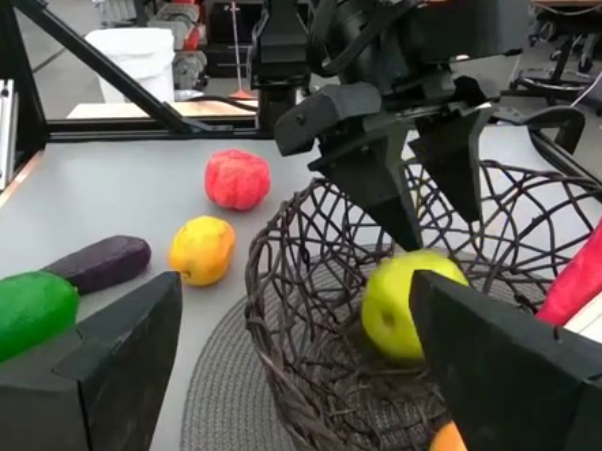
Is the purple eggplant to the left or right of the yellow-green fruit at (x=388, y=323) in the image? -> left
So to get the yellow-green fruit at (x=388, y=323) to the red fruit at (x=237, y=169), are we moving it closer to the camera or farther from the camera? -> farther
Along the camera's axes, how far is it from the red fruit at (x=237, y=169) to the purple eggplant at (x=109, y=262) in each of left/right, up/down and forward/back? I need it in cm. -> left: 11.1 centimetres, down: 9.0 centimetres, back: 8.6 centimetres
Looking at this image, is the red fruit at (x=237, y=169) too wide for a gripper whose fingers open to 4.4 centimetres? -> yes
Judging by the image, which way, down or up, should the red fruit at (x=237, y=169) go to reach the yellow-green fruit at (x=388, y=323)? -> down
